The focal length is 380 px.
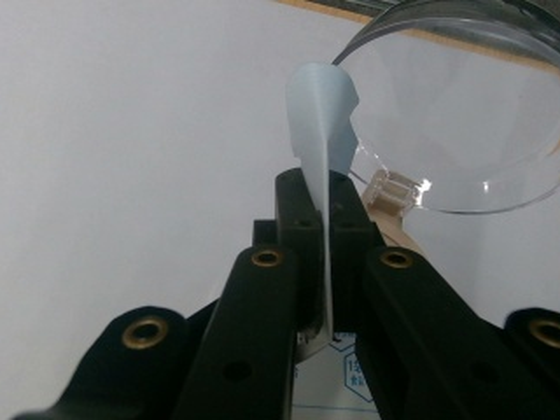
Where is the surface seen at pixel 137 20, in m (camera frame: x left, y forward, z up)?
(0.118, 0.314, 0.157)

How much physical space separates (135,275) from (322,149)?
197mm

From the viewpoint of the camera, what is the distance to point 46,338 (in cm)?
24.4

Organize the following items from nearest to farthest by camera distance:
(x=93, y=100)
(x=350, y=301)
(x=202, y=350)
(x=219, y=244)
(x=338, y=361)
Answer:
1. (x=202, y=350)
2. (x=350, y=301)
3. (x=338, y=361)
4. (x=219, y=244)
5. (x=93, y=100)

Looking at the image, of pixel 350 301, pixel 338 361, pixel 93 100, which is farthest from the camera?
pixel 93 100

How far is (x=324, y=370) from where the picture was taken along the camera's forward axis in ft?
0.767

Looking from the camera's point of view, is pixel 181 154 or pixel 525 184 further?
pixel 181 154

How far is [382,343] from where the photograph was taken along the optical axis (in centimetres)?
7.4

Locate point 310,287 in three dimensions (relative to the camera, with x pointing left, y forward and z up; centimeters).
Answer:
(-0.7, 8.8, -1.8)

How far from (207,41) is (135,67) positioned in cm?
6.1

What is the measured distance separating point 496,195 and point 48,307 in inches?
10.47

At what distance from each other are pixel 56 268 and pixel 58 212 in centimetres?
4.0

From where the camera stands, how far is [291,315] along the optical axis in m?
0.063

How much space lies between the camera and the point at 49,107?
0.292m

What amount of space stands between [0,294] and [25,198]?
6.7 centimetres

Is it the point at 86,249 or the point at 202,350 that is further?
the point at 86,249

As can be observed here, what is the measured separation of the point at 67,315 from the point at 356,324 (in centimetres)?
22.9

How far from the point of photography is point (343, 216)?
93 mm

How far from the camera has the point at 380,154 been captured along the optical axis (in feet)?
0.481

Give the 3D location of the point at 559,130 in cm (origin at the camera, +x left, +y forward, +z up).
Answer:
(-8.0, 10.7, 2.3)

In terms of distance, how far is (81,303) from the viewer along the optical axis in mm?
250

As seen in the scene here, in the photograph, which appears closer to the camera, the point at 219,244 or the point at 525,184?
the point at 525,184

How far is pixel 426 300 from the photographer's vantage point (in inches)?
2.62
